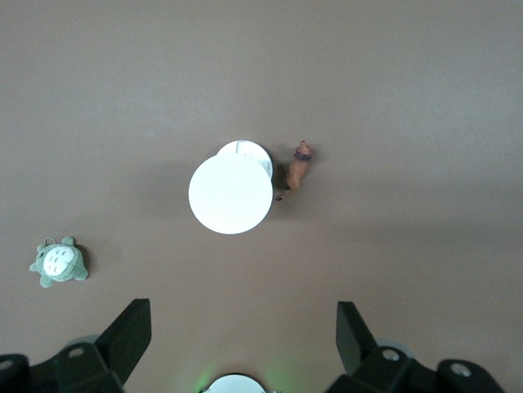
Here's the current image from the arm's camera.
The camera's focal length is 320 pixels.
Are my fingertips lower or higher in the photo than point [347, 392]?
In the photo, the fingertips appear higher than point [347, 392].
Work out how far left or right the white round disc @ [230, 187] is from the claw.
0.037 metres left.
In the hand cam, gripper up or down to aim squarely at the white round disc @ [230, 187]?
Nudge it up.
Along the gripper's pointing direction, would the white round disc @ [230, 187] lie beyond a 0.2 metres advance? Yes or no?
yes
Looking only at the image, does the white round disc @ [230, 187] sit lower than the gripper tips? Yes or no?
No.
